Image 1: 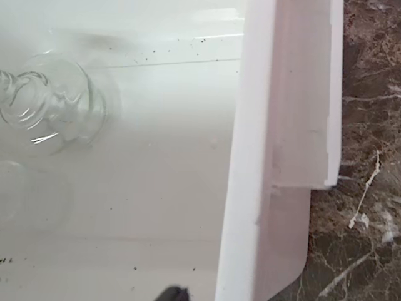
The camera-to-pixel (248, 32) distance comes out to 16.4 cm.
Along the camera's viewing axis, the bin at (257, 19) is 16.4 cm out.
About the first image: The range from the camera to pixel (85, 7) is 37.9 cm.
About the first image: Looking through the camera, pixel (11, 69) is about 44.4 cm away.
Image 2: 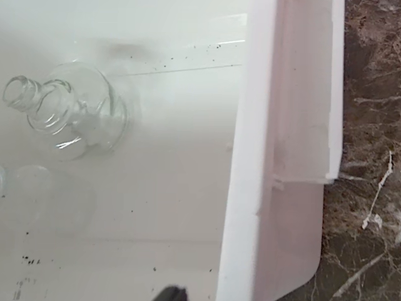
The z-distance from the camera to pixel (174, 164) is 38.6 cm.
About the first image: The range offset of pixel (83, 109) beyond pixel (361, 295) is 10.1 cm.
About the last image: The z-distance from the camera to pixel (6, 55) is 43.2 cm.
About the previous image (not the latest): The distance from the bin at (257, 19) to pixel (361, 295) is 20.5 cm.
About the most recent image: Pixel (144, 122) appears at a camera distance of 41.3 cm.
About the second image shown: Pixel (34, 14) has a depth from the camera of 40.6 cm.
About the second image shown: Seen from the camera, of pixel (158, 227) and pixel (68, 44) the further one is pixel (68, 44).
